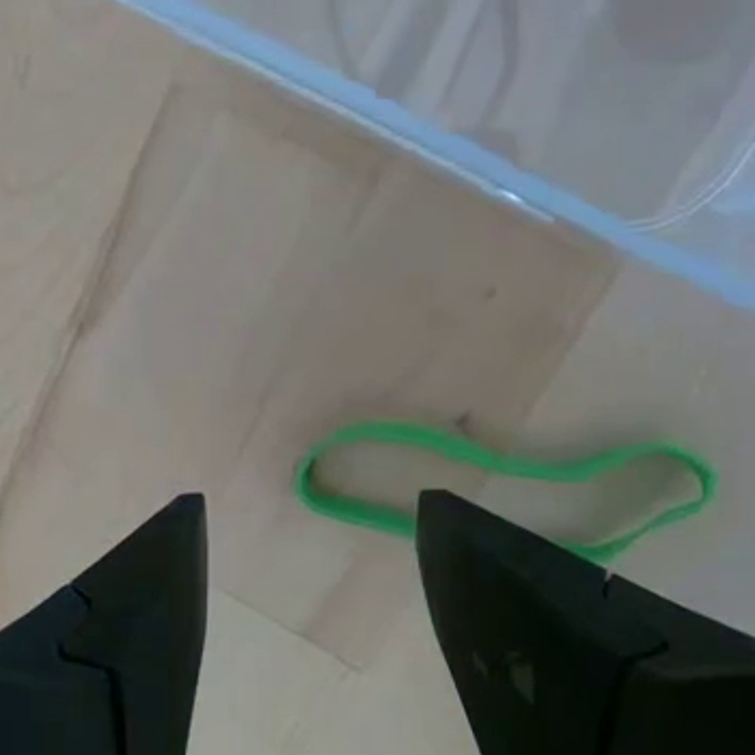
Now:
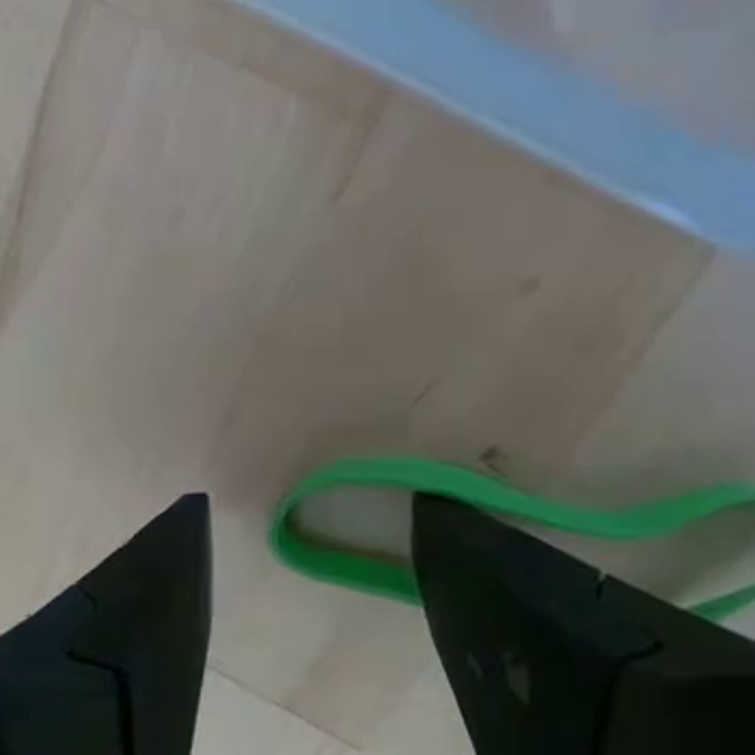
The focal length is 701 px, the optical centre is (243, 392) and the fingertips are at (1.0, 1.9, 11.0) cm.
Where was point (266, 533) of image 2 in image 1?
[290, 482]
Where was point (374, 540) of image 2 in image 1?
[375, 487]
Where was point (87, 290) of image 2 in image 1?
[160, 300]
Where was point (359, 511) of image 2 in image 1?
[366, 461]
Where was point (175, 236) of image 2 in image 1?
[229, 260]
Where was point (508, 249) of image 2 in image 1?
[472, 268]
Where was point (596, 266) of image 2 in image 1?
[536, 280]
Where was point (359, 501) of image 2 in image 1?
[366, 455]
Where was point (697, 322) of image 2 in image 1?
[609, 320]
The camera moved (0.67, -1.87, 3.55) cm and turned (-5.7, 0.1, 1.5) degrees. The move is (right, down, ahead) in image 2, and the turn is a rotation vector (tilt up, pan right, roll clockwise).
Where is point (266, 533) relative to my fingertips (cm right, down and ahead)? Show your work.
Same point in image 1: (290, 482)
Lens distortion: small
Corrected for the turn = (290, 482) rotated by (5.7, -0.1, -1.5) degrees = (290, 411)
Disparity in y = 411 - 533 = -122 px
Pixels from centre = 411 - 392 = 19 px
Depth = (focal length * move down - pixels from centre * move ahead) / disparity = (701 * (-1.87) - 19 * 3.55) / (-122) = (-1310.87 - 67.45) / (-122) = -1378.32 / (-122) = 11.3 cm
Right of the camera = (x - centre x) * depth / focal length = (266 - 243) * 11.3 / 701 = 0.4 cm
Down from the camera = (y - centre y) * depth / focal length = (533 - 392) * 11.3 / 701 = 2.3 cm
From the fingertips = (right, down, depth) - fingertips = (0.4, 2.3, 11.3) - (1.0, 1.9, 11.0) = (-0.6, 0.4, 0.3) cm
Between the fingers? yes
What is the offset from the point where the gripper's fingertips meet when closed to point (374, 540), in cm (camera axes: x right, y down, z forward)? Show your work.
Same point in image 1: (375, 487)
Lens distortion: small
Corrected for the turn = (375, 487) rotated by (5.7, -0.1, -1.5) degrees = (374, 413)
Disparity in y = 413 - 540 = -127 px
Pixels from centre = 413 - 392 = 21 px
Depth = (focal length * move down - pixels from centre * move ahead) / disparity = (701 * (-1.87) - 21 * 3.55) / (-127) = (-1310.87 - 74.55) / (-127) = -1385.42 / (-127) = 10.9 cm
Right of the camera = (x - centre x) * depth / focal length = (374 - 243) * 10.9 / 701 = 2.0 cm
Down from the camera = (y - centre y) * depth / focal length = (540 - 392) * 10.9 / 701 = 2.3 cm
From the fingertips = (right, down, depth) - fingertips = (2.0, 2.3, 10.9) - (1.0, 1.9, 11.0) = (1.0, 0.4, -0.1) cm
Between the fingers? yes
